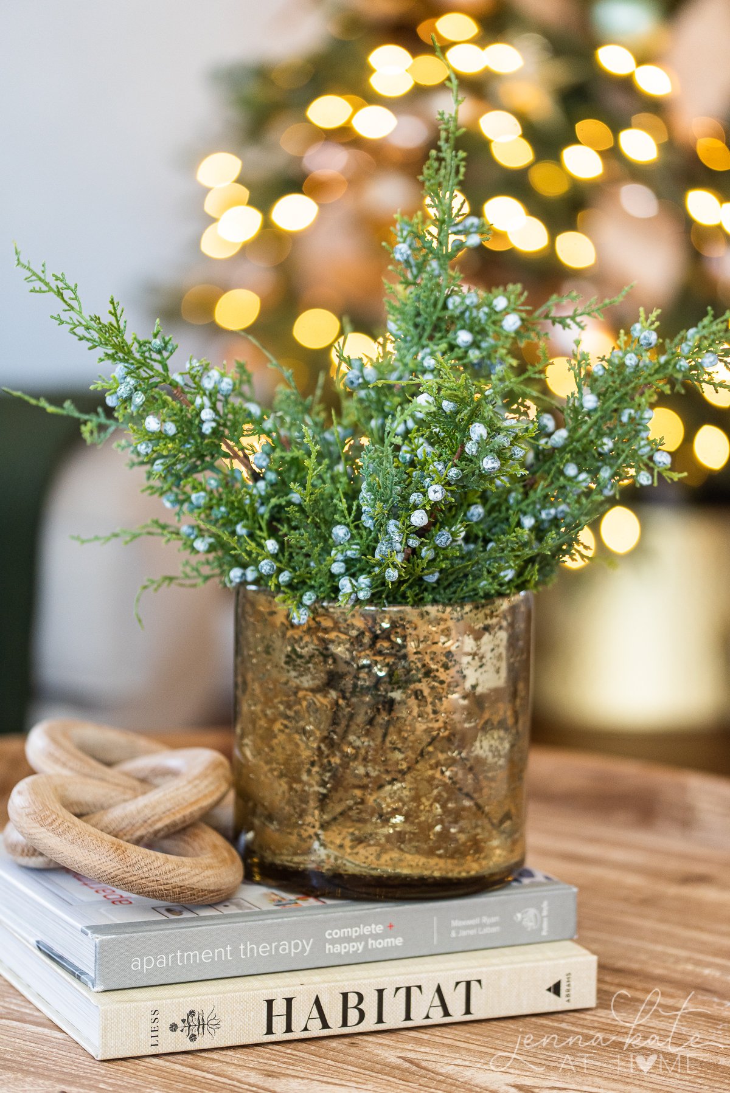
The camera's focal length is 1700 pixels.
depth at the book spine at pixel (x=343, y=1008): 88.2 cm
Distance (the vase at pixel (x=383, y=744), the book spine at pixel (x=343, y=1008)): 13.8 cm
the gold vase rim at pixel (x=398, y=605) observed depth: 88.9 cm
